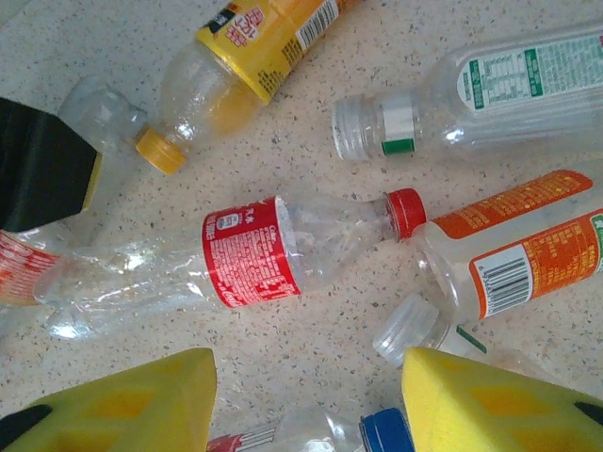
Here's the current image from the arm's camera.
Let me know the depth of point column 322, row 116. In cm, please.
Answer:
26.6 cm
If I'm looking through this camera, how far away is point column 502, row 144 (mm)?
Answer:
209 mm
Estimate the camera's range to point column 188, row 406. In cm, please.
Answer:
7.3 cm
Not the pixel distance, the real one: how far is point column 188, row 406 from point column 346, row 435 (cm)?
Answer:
17.2 cm
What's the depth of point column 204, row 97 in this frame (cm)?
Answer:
23.1 cm
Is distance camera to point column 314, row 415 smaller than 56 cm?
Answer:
Yes
